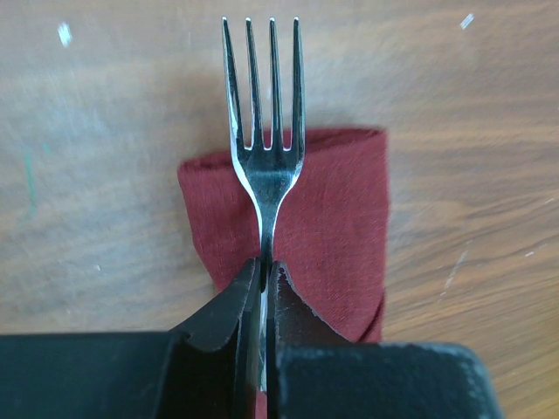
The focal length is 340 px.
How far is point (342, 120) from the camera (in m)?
0.17
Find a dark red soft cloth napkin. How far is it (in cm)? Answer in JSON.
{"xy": [330, 229], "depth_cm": 18.4}
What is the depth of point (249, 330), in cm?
8.0
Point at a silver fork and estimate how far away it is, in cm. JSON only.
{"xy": [268, 172], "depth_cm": 13.1}
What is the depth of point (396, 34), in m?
0.17
